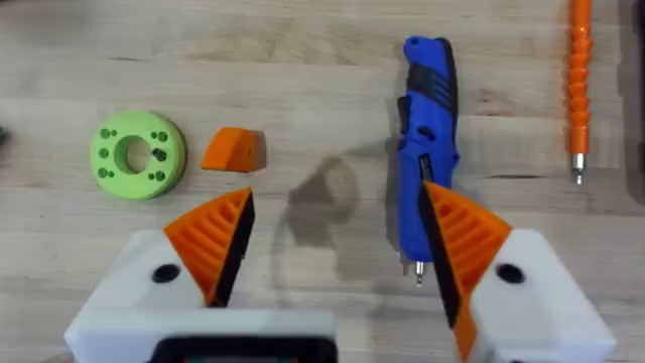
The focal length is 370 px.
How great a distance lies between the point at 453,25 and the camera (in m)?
0.367

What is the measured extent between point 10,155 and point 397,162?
401 mm

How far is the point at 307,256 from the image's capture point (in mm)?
371

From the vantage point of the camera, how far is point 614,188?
1.178 feet

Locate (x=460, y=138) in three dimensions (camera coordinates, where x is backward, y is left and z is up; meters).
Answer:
(-0.366, -0.132, 0.037)

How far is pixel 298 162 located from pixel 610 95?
313 millimetres

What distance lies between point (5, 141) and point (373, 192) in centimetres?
38.6

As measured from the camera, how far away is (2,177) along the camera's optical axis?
1.260 feet

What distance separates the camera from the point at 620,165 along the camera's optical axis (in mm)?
359

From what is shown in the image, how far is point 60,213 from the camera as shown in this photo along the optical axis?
382mm

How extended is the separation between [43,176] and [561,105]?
53.1cm

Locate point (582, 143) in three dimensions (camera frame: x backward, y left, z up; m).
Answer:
(-0.350, -0.242, 0.031)

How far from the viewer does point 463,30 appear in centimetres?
36.7

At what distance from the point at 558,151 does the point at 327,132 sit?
0.751ft

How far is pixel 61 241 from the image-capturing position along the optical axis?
0.382 m

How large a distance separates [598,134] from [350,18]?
27.0cm

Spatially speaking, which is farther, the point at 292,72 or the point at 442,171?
the point at 292,72

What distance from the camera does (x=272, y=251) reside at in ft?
1.221

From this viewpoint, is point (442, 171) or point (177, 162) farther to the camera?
point (177, 162)

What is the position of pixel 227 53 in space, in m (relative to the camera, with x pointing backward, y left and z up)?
(-0.375, 0.102, 0.125)
